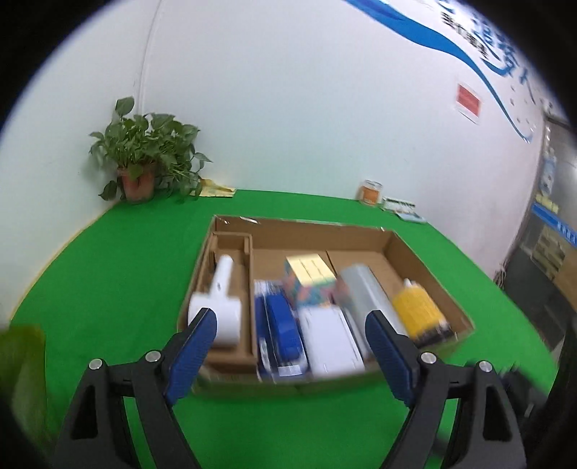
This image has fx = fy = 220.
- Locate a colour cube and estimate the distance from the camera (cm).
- <307, 280>, 30.1 cm
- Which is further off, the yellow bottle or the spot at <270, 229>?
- the spot at <270, 229>
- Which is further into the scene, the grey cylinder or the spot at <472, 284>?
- the spot at <472, 284>
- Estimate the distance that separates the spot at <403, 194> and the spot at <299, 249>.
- 81.3 cm
